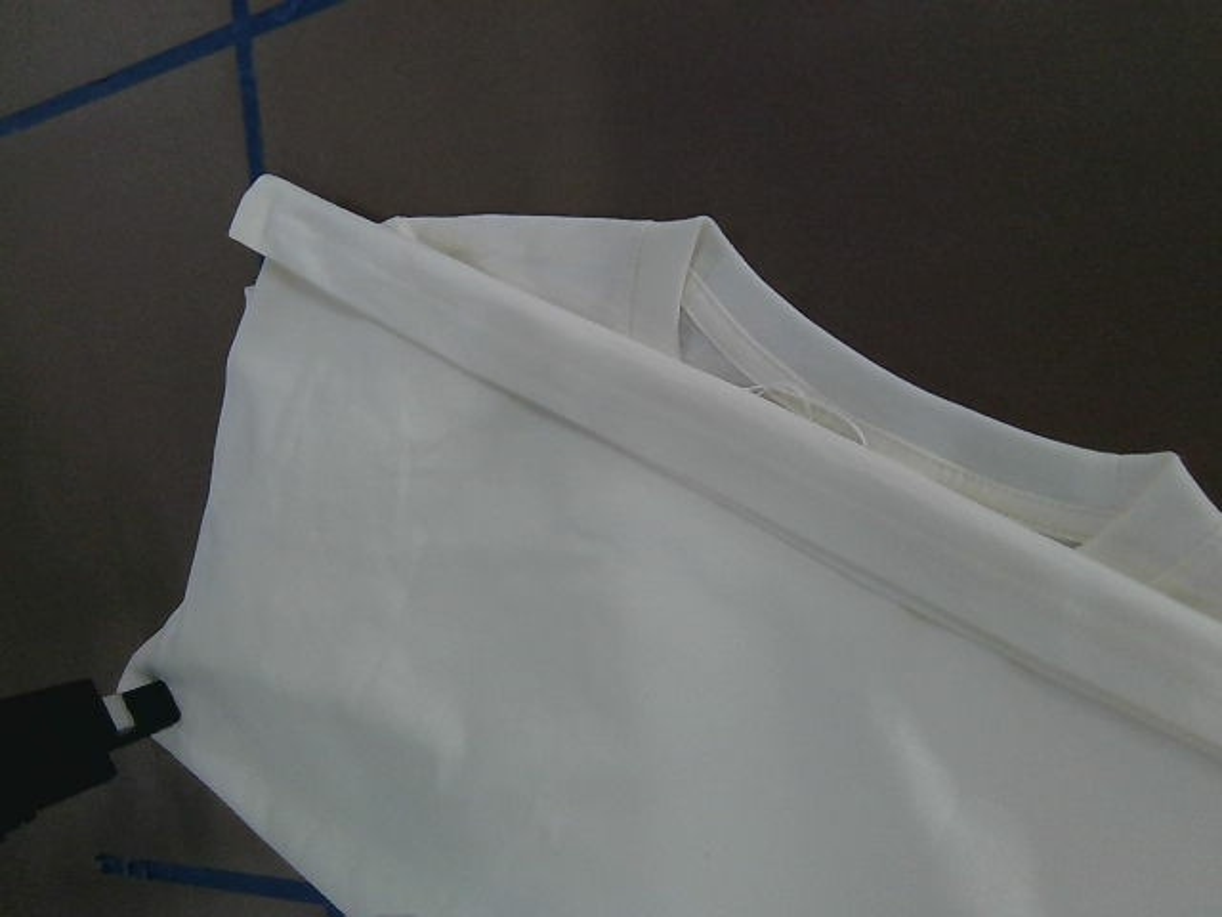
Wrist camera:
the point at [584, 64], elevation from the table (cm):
0.0
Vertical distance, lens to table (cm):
30.6
